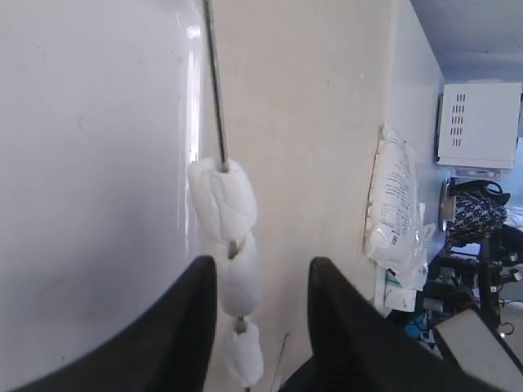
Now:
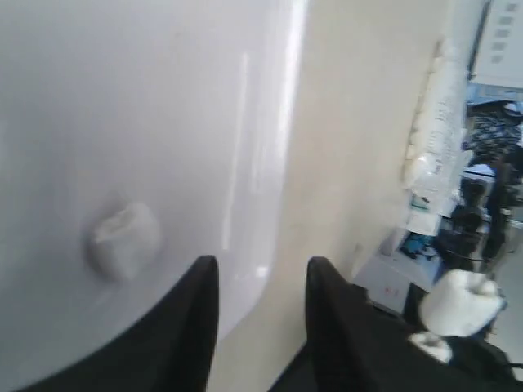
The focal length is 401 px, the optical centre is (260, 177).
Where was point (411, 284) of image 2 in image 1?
hidden
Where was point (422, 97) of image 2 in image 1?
[373, 175]
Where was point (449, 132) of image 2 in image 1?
[401, 205]
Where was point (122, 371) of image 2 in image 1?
on the gripper
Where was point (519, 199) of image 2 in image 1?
[505, 275]
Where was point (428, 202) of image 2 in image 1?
[395, 275]
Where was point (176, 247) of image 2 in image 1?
[85, 277]
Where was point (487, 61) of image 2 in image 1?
[449, 144]
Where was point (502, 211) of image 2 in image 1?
[491, 289]
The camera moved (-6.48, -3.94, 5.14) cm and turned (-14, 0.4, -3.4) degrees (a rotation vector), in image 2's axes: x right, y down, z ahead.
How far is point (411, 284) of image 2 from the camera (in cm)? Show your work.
Same point in image 1: hidden, so can't triangulate
Depth: about 157.6 cm
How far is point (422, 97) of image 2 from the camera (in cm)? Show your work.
Same point in image 1: (373, 175)
Lens distortion: small
With the camera's turn undone = (373, 175) rotated by (14, -0.4, 3.4) degrees = (376, 82)
Disparity in x = 376 - 422 = -46 px
Pixels from centre = 376 - 260 = 116 px
Depth = (focal length * move right - pixels from centre * move ahead) / disparity = (401 * (-6.48) - 116 * 5.14) / (-46) = (-2598.48 - 596.24) / (-46) = -3194.72 / (-46) = 69.5 cm
